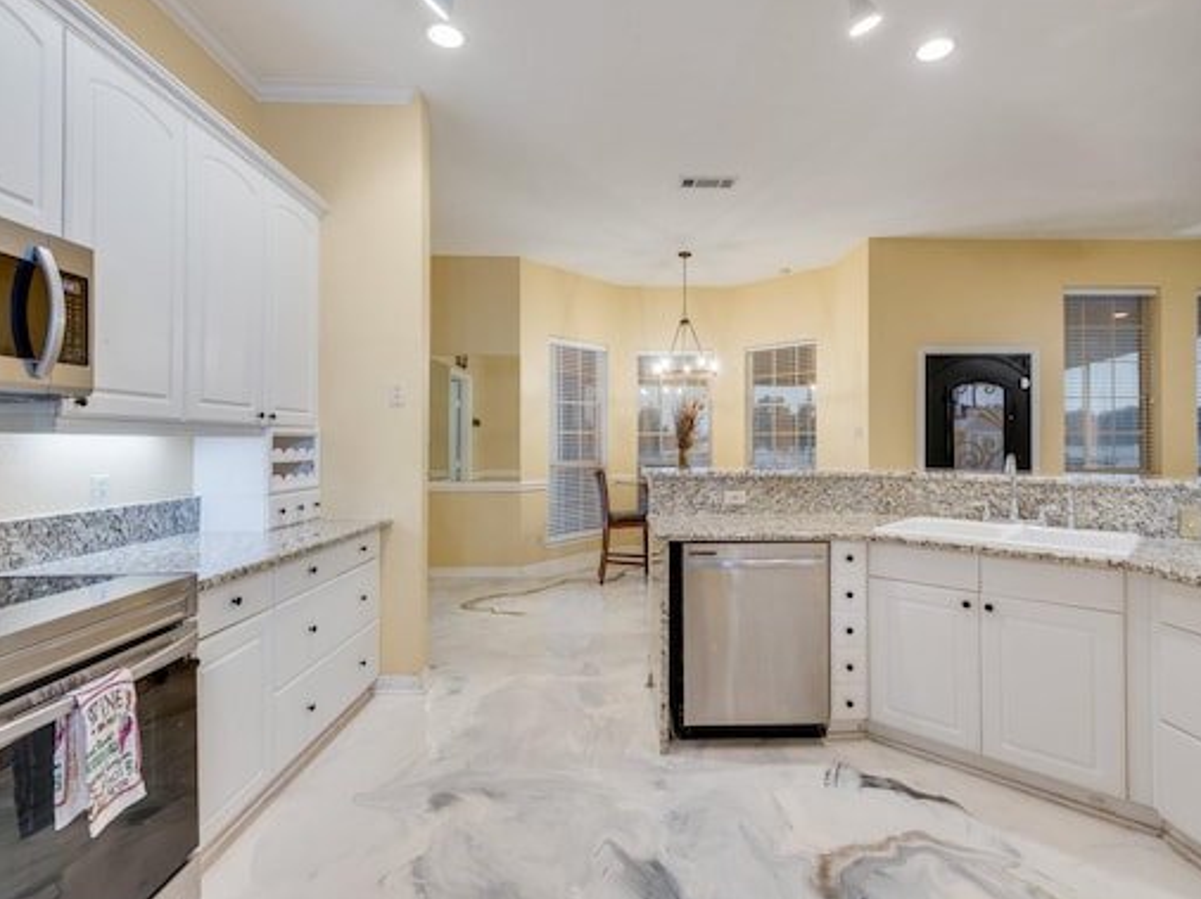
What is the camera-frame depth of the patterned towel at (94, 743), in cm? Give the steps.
Edge pixels: (99, 678), (99, 836)
Actual span parallel to the image plane ≈ 35.0 cm
Span in the image = 836 - 678 = 158 px
Focal length ≈ 620 px
Distance from the camera = focal length × actual span / span in the image = 620 × 35.0 / 158 = 137.3 cm
